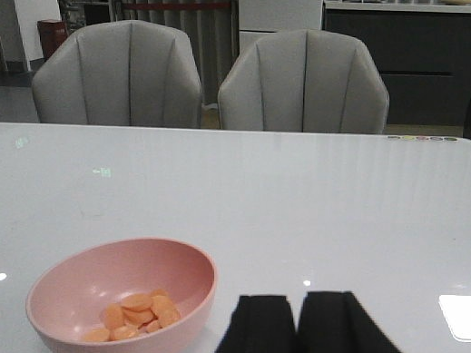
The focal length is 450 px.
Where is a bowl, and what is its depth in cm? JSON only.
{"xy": [67, 299], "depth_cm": 34.6}
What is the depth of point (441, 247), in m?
0.51
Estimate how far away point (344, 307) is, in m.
0.11
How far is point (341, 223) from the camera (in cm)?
55.9
